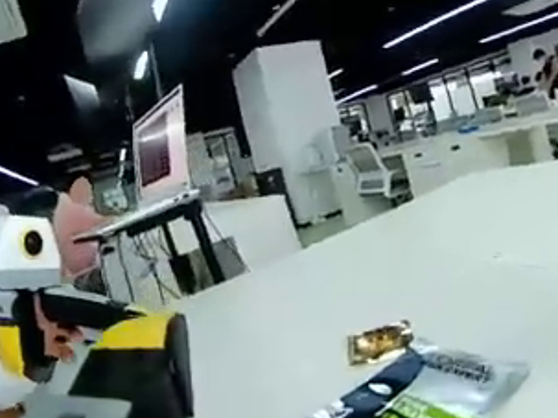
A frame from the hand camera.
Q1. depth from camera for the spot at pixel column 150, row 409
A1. Close to 0.077 meters.

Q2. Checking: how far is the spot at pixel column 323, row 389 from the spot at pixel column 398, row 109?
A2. That's roughly 4.691 meters.

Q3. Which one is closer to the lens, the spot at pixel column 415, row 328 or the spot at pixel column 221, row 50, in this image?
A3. I'd say the spot at pixel column 415, row 328.

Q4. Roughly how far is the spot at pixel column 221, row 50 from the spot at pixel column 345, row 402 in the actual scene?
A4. It's about 5.019 meters.

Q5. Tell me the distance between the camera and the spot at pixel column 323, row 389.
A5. I'd estimate 0.307 meters.

